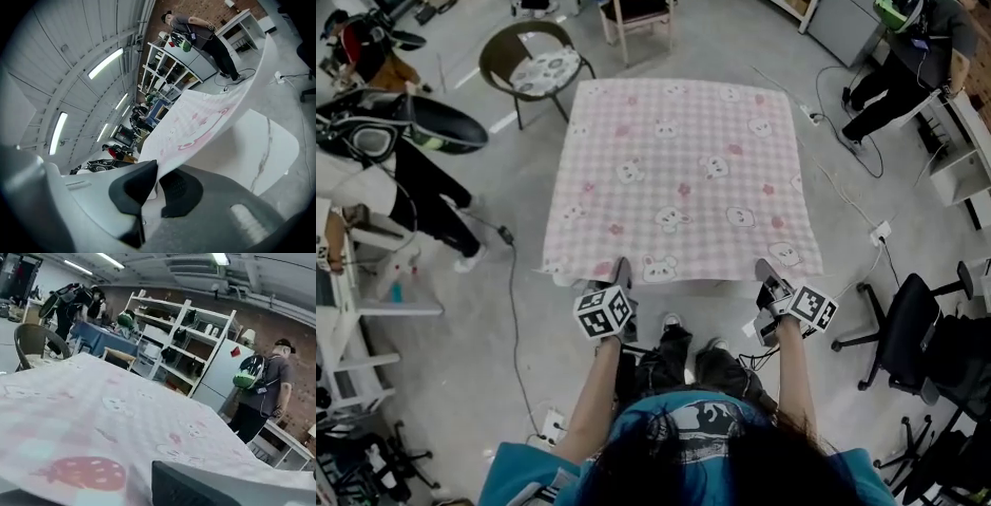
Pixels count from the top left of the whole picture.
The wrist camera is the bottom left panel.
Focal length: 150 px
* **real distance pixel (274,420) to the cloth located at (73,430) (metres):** 2.98
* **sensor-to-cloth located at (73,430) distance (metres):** 0.20
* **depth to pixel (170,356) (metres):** 3.10
